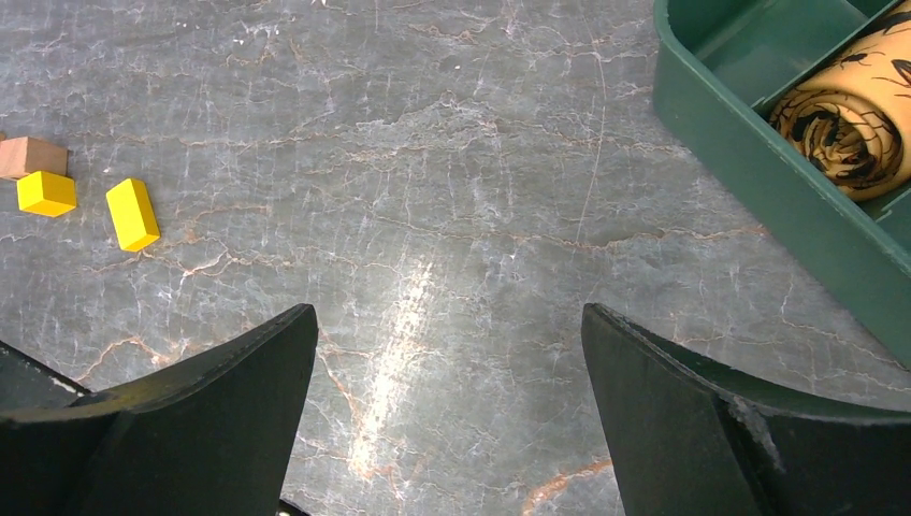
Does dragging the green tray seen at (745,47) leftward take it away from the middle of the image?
No.

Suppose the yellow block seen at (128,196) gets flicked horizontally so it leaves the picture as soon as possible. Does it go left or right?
Left.

